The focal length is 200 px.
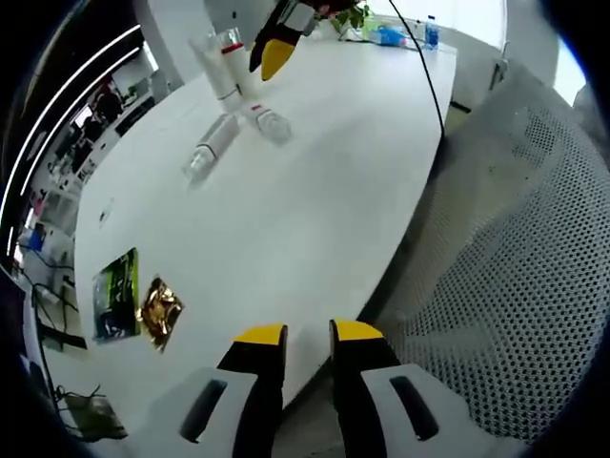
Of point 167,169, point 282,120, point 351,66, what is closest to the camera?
point 282,120

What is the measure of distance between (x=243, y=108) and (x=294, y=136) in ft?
0.56

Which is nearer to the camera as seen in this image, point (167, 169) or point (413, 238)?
point (413, 238)

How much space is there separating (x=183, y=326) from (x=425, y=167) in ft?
0.97

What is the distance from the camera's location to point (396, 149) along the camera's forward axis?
0.21 meters

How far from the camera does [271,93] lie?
1.111 ft

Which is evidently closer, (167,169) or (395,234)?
(395,234)

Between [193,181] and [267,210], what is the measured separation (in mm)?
133

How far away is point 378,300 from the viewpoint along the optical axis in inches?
5.58

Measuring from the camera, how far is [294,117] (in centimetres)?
27.0

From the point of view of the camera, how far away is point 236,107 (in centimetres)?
32.8

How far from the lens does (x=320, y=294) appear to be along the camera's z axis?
0.481 feet

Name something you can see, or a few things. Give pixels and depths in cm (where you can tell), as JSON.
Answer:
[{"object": "clear bottle", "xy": [212, 144]}, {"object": "green packet", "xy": [116, 296]}, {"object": "black cable", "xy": [428, 76]}, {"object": "white bottle", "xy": [267, 119], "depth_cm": 23.1}, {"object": "gold wrapper", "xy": [160, 310], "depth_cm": 15.6}, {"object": "tube", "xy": [214, 63]}]

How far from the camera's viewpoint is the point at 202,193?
223 mm

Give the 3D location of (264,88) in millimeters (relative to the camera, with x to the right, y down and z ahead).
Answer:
(-98, -313, 365)

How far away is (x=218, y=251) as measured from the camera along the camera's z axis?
0.587 feet

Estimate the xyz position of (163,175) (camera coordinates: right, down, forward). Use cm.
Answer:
(-24.5, -9.1, 26.9)

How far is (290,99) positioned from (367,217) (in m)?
0.27
